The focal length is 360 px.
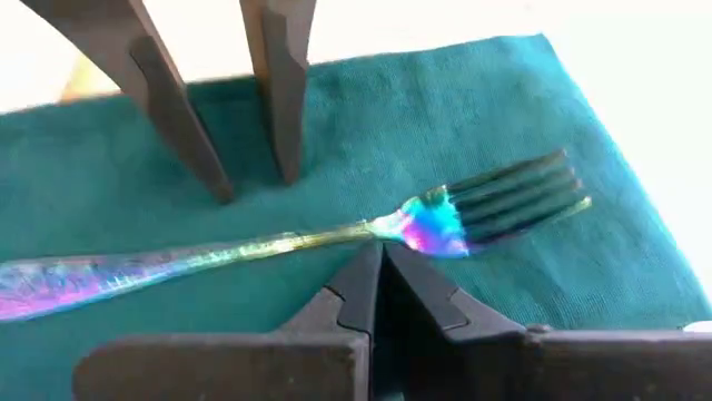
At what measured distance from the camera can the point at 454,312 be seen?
6.4 centimetres

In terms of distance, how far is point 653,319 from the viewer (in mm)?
116

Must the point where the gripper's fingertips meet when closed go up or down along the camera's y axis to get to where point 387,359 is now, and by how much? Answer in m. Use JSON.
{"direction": "down", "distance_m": 0.025}

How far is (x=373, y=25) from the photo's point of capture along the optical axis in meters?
0.190

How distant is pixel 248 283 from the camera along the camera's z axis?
118mm

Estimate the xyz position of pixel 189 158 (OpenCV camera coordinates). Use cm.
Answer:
(-5.0, -1.3, 10.8)

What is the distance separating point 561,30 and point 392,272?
0.586ft

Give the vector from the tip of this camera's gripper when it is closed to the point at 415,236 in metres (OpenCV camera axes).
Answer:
(0.010, -0.006, 0.017)

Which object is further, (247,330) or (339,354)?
(247,330)

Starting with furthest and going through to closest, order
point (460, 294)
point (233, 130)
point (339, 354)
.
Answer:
point (233, 130) → point (460, 294) → point (339, 354)

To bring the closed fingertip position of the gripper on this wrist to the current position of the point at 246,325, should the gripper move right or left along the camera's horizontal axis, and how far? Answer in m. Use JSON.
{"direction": "left", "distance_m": 0.045}

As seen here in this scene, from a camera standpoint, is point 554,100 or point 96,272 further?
point 554,100

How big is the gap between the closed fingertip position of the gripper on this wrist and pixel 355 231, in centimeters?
2.2

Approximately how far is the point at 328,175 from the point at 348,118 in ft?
0.089

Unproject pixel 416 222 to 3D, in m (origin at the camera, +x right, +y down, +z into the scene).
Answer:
(0.022, 0.007, 0.128)

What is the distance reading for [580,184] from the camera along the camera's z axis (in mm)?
138

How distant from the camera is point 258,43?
111 mm

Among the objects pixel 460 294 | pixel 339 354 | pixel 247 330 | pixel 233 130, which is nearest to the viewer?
pixel 339 354

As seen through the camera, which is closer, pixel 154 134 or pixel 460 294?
pixel 460 294

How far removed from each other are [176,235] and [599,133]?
0.562 ft

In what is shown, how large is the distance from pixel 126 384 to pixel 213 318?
85 mm

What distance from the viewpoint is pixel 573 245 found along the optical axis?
12.6cm

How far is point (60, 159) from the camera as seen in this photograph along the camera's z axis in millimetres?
136

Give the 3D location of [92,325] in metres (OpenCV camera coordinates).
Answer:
(-0.083, 0.039, 0.113)

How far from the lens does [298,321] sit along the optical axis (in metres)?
0.061

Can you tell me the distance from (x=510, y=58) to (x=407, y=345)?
14.3cm

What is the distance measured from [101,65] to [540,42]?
0.586 ft
